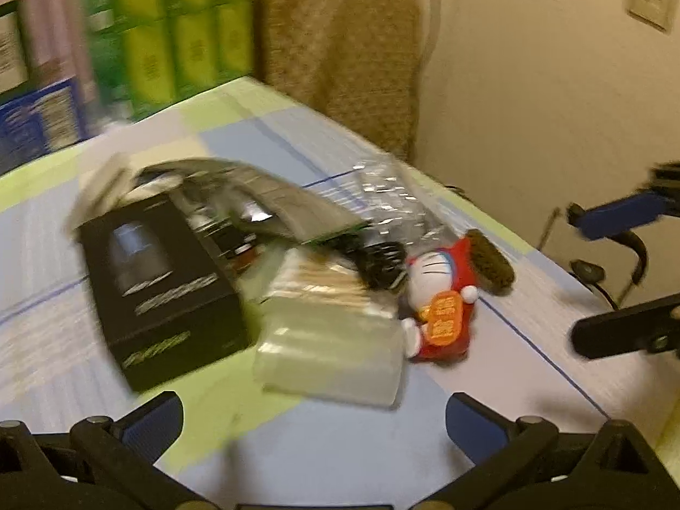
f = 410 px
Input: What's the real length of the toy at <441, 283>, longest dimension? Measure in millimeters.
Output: 67 millimeters
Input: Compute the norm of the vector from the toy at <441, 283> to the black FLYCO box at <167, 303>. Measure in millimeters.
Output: 151 millimeters
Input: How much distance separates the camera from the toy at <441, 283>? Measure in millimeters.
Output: 222 millimeters
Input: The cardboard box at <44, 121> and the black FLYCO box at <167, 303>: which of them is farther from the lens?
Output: The cardboard box
